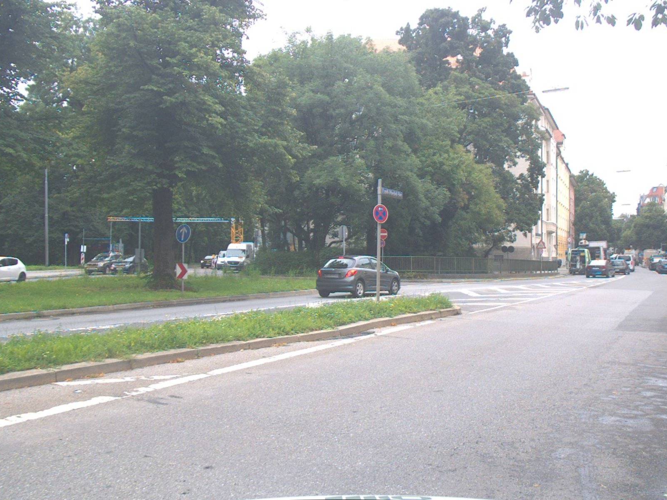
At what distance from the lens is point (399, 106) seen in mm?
37902

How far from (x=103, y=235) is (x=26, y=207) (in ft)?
29.7

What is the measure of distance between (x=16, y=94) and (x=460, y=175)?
2854 cm

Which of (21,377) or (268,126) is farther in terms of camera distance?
(268,126)

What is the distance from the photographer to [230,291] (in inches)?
989

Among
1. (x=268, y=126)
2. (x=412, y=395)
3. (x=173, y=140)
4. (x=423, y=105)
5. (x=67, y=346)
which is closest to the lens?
(x=412, y=395)

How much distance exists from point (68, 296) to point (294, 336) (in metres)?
13.4

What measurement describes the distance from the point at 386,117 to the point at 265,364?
31.3 m

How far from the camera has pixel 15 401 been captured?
22.1ft

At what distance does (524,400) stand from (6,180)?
22.4m

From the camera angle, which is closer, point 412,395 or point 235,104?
point 412,395

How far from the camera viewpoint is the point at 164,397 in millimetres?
7025

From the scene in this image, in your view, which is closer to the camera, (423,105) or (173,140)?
(173,140)

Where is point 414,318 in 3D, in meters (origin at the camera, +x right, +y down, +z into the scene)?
(1.80, 1.45, 14.93)

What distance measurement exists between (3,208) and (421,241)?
169 feet

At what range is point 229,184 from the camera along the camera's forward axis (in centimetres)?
2606

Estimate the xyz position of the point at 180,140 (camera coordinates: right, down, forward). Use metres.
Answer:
(-5.35, -3.66, 23.58)

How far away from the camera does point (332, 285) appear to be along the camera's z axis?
2360 centimetres

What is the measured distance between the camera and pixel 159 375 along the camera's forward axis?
8.23 meters

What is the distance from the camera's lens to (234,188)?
2616 cm

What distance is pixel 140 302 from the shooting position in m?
20.6

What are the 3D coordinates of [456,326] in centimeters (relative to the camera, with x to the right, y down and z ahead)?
(264, 156, 1442)

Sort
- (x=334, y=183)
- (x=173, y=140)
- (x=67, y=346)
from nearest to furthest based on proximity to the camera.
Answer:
(x=67, y=346) → (x=173, y=140) → (x=334, y=183)
